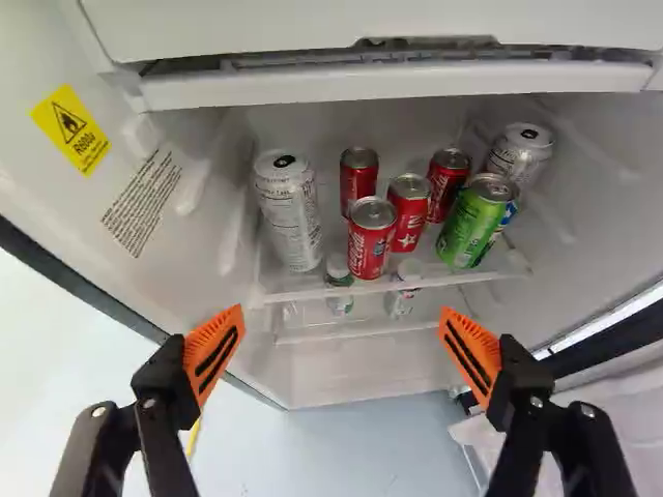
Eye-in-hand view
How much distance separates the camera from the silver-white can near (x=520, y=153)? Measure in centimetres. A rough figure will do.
Estimated at 27 centimetres.
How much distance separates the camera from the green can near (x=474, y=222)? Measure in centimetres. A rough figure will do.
Estimated at 28 centimetres.
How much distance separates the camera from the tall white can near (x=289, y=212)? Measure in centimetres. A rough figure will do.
Estimated at 27 centimetres.
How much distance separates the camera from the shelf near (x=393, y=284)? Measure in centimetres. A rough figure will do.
Estimated at 34 centimetres.
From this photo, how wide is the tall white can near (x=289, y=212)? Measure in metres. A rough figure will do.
Something like 0.06 metres.
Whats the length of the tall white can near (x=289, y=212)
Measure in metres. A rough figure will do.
Roughly 0.16 metres at its longest.
